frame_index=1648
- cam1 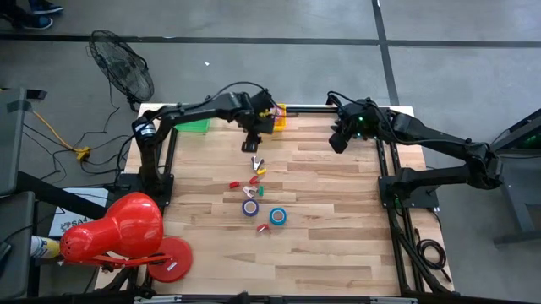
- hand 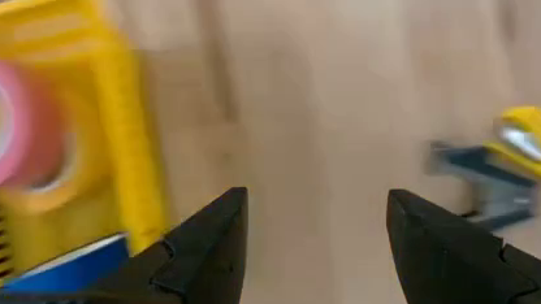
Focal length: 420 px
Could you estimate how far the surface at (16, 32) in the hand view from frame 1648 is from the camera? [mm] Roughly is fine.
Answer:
184
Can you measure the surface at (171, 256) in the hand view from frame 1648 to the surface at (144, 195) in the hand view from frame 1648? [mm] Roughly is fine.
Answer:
118
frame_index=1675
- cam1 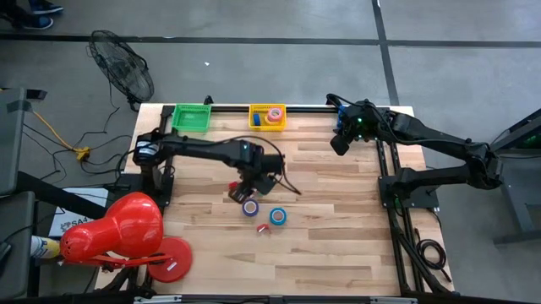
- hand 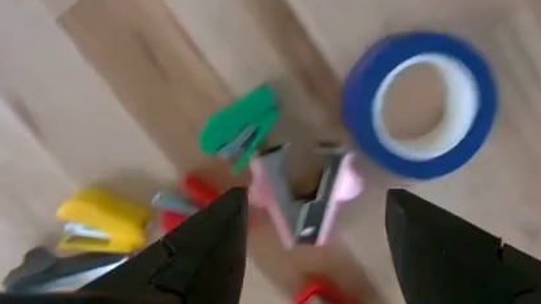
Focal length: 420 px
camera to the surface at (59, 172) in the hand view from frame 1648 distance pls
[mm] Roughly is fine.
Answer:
202
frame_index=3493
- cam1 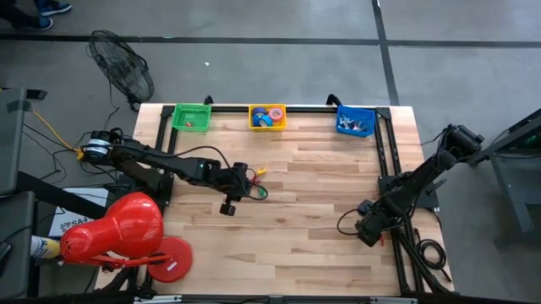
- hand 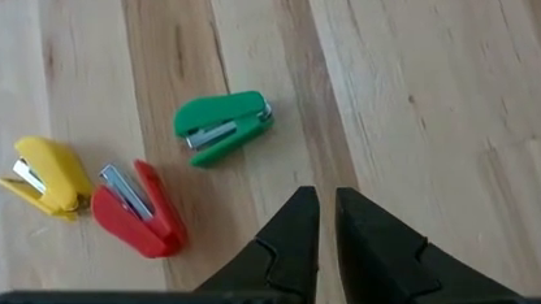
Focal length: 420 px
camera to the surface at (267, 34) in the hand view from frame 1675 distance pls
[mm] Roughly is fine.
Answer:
187
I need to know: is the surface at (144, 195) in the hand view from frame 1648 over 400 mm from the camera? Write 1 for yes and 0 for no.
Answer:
0
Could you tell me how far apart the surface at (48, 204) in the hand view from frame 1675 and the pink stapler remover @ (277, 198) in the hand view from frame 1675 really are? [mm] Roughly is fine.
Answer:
113
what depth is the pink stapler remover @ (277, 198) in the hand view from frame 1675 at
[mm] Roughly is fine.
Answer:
190
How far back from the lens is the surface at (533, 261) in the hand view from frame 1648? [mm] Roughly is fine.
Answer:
66
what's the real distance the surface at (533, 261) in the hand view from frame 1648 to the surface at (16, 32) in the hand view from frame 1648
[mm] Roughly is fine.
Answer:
204
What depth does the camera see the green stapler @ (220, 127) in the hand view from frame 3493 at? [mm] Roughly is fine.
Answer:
173
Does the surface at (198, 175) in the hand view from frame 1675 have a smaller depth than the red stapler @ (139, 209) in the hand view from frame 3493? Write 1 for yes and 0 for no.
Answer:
0
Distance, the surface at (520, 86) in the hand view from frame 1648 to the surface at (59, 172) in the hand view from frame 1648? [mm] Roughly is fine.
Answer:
223
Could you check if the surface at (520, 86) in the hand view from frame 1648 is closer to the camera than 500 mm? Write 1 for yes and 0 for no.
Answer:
1
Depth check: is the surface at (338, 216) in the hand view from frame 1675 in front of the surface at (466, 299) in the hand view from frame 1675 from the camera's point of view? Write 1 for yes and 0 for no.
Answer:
0
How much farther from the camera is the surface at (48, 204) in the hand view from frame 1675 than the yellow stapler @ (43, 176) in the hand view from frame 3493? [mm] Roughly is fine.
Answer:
30
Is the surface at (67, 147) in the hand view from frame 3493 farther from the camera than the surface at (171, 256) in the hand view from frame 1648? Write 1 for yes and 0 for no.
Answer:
1
